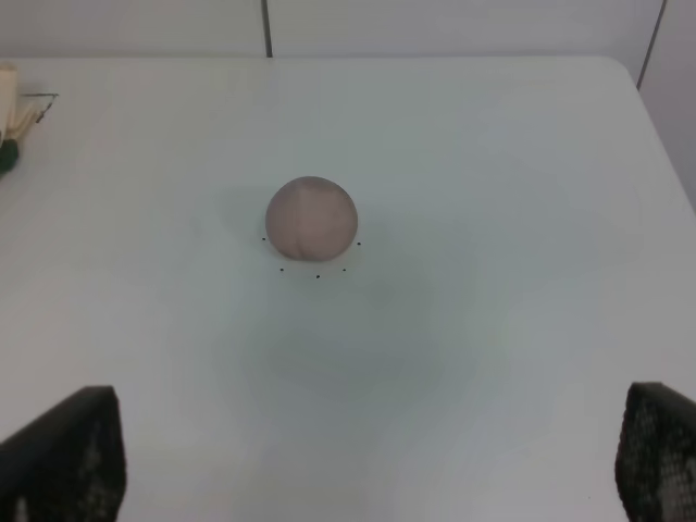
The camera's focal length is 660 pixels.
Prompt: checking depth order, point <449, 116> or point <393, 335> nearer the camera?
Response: point <393, 335>

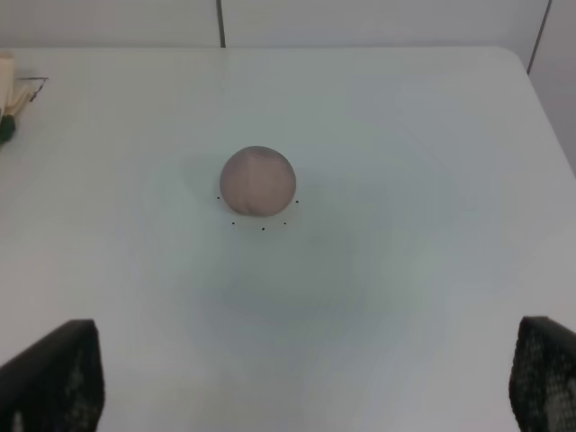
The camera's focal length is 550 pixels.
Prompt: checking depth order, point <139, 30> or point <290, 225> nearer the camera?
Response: point <290, 225>

